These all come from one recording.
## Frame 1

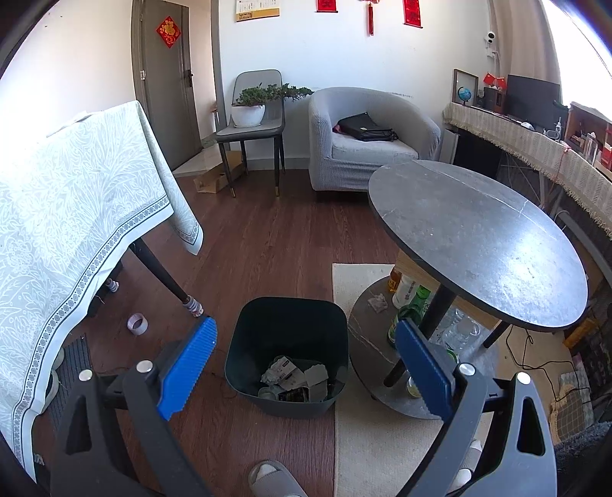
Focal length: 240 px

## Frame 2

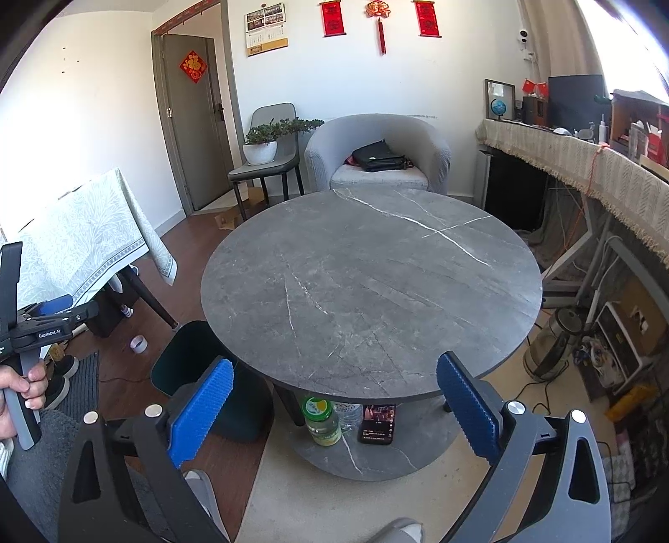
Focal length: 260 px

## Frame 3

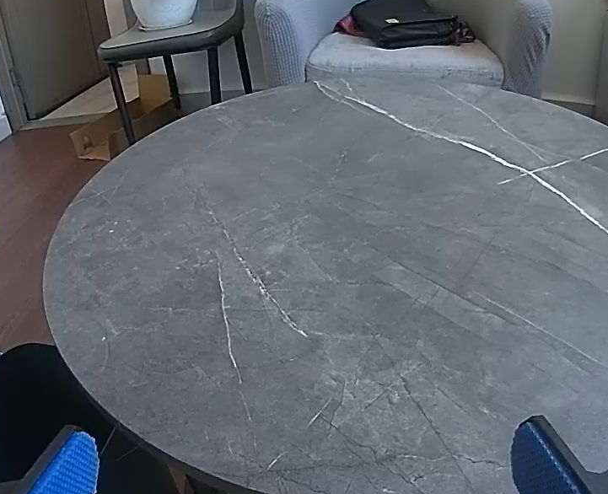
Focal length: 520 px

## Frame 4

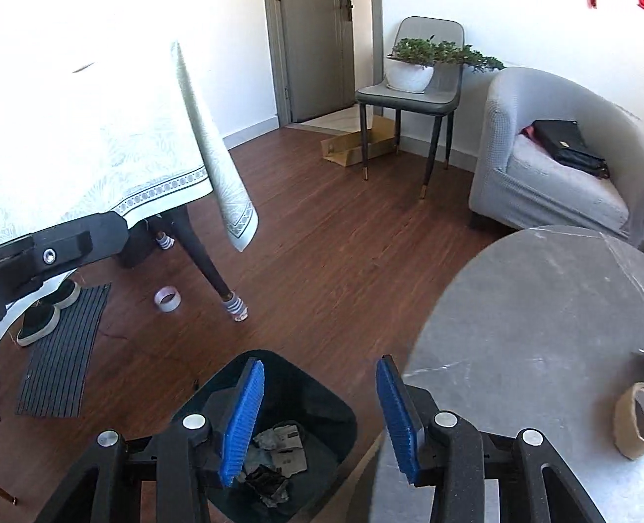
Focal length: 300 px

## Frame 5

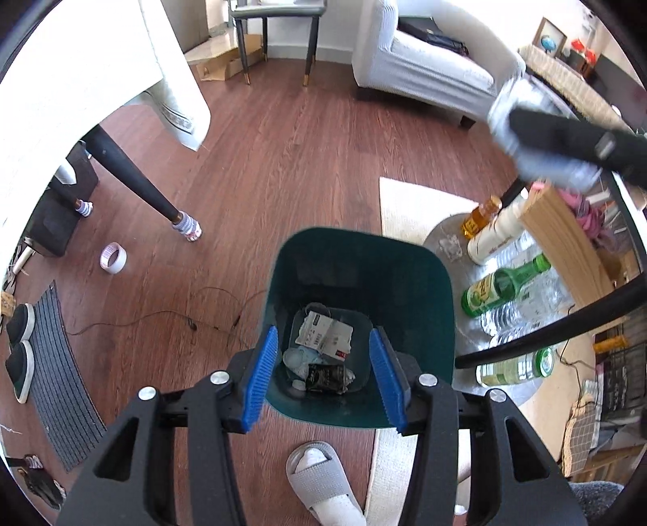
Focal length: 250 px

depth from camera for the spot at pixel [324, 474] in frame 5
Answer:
36 centimetres.
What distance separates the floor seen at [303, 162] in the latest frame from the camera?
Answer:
72 centimetres.
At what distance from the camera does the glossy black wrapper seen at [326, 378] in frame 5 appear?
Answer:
44 centimetres.
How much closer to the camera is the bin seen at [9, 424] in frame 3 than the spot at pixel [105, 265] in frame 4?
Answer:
50 centimetres.
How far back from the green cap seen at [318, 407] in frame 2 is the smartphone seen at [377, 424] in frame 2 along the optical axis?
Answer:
9 centimetres.
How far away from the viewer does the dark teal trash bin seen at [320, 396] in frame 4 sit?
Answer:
41 centimetres.
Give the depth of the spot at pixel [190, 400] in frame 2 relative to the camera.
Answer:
8 centimetres.
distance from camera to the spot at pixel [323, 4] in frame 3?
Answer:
136 centimetres.
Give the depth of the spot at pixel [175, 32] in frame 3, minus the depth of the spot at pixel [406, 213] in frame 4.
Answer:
25 centimetres.
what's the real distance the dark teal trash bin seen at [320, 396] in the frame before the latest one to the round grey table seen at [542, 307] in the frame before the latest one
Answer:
33 centimetres.
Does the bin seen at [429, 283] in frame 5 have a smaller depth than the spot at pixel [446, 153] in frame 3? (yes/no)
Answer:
Yes.
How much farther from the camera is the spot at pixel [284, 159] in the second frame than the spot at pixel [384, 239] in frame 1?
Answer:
38 centimetres.
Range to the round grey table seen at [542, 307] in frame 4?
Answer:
17 centimetres.
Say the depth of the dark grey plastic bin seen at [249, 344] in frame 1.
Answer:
51 centimetres.
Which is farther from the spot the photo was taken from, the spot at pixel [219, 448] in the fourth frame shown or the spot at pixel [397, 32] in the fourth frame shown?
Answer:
The spot at pixel [397, 32] in the fourth frame shown.
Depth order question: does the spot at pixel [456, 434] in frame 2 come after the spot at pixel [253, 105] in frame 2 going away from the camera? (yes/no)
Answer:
No.
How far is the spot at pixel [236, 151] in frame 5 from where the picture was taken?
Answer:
73 centimetres.
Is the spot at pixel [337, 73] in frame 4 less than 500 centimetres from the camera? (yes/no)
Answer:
Yes.
